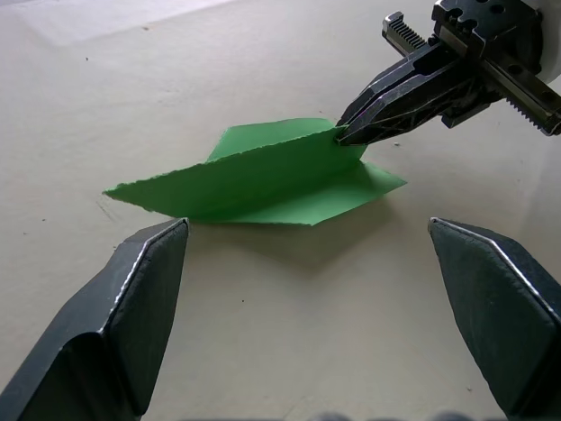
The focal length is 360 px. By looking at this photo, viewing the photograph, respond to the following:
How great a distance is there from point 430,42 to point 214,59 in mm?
153

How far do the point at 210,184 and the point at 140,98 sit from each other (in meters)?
0.10

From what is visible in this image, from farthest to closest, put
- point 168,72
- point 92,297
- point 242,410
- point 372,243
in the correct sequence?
point 168,72, point 372,243, point 242,410, point 92,297

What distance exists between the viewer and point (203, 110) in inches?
9.00

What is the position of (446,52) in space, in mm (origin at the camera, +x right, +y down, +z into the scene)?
(86, -82, 182)

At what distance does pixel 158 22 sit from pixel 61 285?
0.22 m

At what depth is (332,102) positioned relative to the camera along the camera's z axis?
0.26m

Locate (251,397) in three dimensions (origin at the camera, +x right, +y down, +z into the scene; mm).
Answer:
(-11, 73, 139)

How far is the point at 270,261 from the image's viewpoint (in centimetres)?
17.5

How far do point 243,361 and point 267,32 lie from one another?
26.4 cm

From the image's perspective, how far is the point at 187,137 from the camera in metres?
0.21

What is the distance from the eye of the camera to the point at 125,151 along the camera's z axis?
7.72 inches

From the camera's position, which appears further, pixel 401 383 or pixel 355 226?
pixel 355 226

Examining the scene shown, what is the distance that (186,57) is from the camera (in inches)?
10.13

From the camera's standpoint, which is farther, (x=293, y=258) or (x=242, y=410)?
(x=293, y=258)

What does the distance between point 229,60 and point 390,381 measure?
0.23m

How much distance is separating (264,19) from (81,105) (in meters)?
0.18

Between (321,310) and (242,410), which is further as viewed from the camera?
(321,310)

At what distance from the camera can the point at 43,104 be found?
203 mm

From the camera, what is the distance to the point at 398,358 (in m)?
0.16

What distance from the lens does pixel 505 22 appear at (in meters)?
0.16

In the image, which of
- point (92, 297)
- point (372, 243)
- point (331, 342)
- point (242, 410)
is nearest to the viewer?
point (92, 297)

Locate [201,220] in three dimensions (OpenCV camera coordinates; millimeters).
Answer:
(-39, 5, 177)
